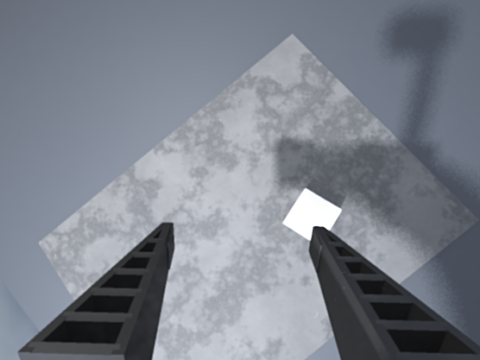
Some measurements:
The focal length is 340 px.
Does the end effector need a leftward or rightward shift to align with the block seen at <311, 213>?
Pretty sure it's right.
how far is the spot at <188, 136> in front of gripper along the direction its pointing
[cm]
27.9cm in the pointing direction.
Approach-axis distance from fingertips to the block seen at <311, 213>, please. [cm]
Something like 16.9cm.
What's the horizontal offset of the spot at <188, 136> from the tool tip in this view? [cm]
Roughly 5.8cm to the left for the spot at <188, 136>.
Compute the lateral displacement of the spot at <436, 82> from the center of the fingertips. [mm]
For the spot at <436, 82>: 246mm to the right.
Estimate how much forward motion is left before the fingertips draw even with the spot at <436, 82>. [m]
Approx. 0.280m.
